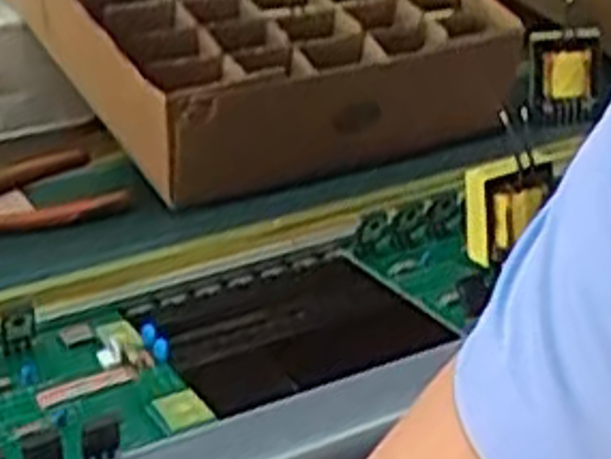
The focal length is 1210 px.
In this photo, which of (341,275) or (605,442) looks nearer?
(605,442)

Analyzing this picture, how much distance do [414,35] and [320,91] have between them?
0.275 feet

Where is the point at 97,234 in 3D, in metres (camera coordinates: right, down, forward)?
(-0.117, 0.003, 0.674)

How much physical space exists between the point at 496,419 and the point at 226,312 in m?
0.35

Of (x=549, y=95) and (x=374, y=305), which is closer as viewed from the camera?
(x=374, y=305)

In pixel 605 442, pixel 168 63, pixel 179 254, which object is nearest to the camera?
pixel 605 442

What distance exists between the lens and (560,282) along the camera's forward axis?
0.983 feet

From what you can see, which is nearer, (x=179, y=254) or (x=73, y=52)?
(x=179, y=254)

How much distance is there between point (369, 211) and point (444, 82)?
0.15 m

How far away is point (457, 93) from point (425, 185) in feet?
0.42

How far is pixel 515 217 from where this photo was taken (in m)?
0.61

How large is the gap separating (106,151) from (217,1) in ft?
0.41

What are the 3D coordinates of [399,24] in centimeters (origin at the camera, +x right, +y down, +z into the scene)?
(6.1, -13.2, 78.1)

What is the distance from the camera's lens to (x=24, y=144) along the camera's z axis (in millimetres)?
771

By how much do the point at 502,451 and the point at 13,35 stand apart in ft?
2.26

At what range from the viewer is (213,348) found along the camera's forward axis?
0.64m

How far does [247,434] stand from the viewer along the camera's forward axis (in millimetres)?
476

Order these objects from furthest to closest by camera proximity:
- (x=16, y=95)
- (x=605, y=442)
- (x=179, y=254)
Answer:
(x=16, y=95) > (x=179, y=254) > (x=605, y=442)

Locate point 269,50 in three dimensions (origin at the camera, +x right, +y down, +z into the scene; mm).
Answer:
(-22, -108, 726)

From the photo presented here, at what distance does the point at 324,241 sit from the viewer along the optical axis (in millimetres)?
663

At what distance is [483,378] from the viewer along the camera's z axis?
308 mm

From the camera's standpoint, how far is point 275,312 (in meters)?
0.65

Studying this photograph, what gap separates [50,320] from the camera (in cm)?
57.8
